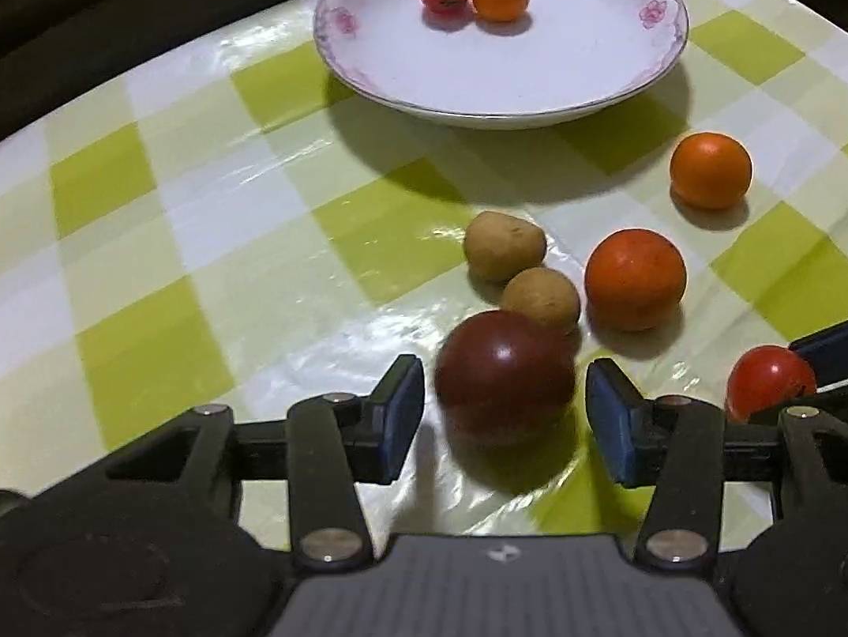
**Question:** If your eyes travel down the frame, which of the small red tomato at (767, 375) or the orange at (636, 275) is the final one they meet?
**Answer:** the small red tomato

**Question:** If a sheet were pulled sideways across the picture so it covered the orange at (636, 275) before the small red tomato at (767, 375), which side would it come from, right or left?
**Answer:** left

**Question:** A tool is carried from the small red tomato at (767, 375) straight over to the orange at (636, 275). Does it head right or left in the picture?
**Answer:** left

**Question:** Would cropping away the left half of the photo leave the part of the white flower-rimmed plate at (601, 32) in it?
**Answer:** yes

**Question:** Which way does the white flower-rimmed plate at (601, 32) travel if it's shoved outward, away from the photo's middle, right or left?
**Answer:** right

